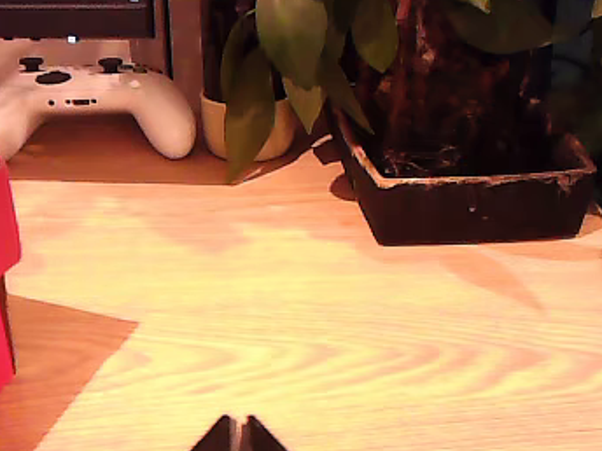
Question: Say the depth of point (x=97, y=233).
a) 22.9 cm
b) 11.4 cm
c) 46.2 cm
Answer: c

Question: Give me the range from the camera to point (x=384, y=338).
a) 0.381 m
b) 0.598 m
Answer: a

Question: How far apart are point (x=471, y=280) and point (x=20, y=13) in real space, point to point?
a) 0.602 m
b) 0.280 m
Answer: b

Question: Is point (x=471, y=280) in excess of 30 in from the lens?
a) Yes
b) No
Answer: b

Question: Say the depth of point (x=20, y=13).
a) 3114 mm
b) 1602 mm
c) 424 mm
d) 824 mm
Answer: c

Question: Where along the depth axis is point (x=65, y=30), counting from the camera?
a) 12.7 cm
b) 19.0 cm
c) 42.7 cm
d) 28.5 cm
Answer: c

